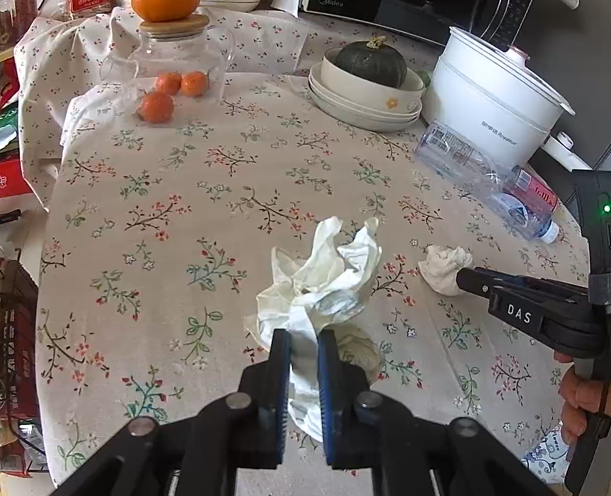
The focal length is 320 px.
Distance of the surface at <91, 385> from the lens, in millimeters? Roughly 158 millimeters.
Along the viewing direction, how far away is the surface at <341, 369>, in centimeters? The depth is 8.9 centimeters.
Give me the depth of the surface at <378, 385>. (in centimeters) 20.6 centimeters.
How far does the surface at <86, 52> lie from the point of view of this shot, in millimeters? It's roughly 365 millimeters from the lens.
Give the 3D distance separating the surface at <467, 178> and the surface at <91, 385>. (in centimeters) Straight line: 43.9 centimeters.
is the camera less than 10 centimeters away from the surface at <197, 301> Nope
